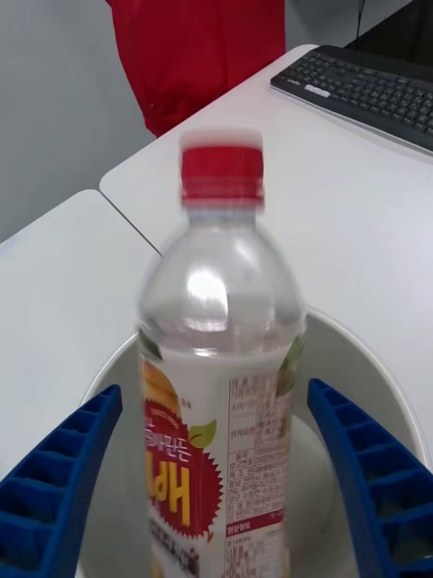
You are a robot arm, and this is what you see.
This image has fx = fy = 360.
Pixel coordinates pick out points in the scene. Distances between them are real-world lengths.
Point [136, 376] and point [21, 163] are 122 cm apart.
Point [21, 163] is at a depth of 120 cm.
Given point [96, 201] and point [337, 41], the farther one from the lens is point [337, 41].
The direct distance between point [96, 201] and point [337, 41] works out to 159 cm.
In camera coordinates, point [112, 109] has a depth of 127 cm.
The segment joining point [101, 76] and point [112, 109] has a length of 11 cm.
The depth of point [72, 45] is 110 cm.
